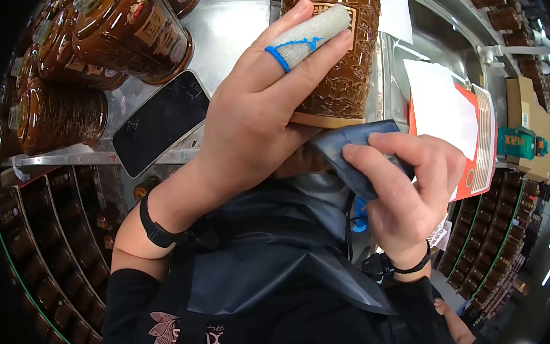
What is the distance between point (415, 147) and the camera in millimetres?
99

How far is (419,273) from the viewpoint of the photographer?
0.698 feet

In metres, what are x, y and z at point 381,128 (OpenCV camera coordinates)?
(0.086, -0.035, 0.143)

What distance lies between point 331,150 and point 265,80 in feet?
0.212

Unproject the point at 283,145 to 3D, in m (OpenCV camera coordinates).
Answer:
(0.007, -0.020, 0.150)

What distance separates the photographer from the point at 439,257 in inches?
52.23

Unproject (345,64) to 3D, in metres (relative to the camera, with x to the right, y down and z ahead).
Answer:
(0.050, -0.078, 0.122)

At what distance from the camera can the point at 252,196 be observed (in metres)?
0.330

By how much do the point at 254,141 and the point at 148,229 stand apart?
0.571 feet

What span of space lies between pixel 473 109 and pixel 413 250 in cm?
42.2

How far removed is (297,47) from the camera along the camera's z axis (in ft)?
0.324

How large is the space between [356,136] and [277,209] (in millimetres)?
204

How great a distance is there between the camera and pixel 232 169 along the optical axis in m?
0.141

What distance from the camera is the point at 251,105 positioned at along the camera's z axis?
0.113m

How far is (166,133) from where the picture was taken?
1.161ft

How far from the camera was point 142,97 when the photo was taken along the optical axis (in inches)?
8.61
